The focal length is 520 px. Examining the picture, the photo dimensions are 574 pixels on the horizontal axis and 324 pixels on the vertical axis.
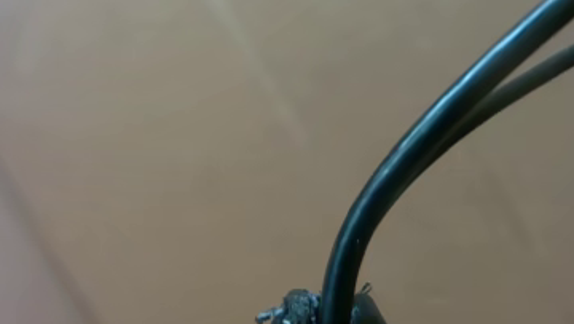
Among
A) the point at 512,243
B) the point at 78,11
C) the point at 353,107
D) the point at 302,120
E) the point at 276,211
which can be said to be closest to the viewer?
the point at 512,243

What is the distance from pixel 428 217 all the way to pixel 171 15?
29.8cm

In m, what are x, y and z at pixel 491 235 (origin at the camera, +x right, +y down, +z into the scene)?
(0.150, 0.054, 0.368)

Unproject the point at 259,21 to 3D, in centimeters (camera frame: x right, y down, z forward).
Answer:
(-2.2, -11.6, 42.5)

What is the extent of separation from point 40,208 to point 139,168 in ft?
1.139

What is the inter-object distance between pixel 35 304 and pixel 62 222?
21.4cm

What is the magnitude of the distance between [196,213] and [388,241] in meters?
0.250

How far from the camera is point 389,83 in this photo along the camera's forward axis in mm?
368

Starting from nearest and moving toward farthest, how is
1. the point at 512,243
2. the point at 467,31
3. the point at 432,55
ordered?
the point at 467,31 < the point at 432,55 < the point at 512,243

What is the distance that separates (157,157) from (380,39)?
1.101 feet

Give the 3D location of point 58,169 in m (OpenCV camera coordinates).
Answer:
(-0.326, 0.010, 0.786)

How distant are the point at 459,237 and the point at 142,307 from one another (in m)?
0.561

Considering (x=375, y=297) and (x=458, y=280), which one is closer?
(x=458, y=280)

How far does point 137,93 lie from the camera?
0.578 m

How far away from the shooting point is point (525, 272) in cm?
36.4

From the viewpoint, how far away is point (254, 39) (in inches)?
17.20

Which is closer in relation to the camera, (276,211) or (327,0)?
(327,0)

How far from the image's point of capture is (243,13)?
1.424 feet

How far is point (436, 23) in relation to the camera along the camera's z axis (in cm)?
32.5

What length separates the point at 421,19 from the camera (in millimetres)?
330

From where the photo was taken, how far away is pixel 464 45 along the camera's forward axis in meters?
0.318

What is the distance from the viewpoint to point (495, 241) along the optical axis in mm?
370

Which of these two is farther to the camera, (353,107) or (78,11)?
(78,11)
